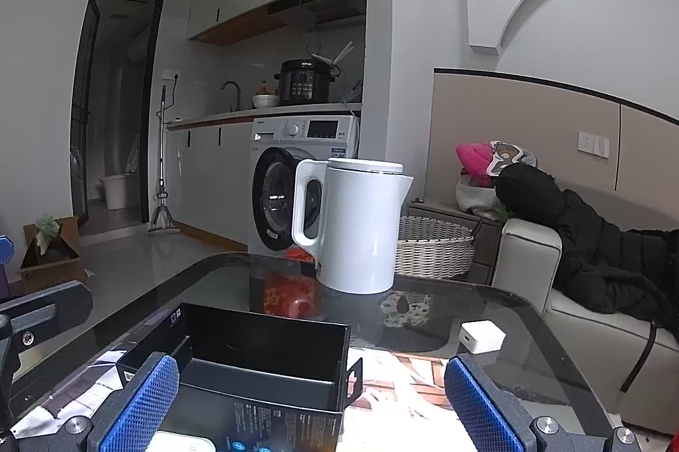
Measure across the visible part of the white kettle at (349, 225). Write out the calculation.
True size: about 19.5 cm
Edges: (292, 221), (398, 230)
Apparent size = sqrt((398 - 292)^2 + (230 - 221)^2) = 106 px
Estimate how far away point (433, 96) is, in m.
1.498
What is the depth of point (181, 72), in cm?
221.5
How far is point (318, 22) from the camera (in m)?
1.717
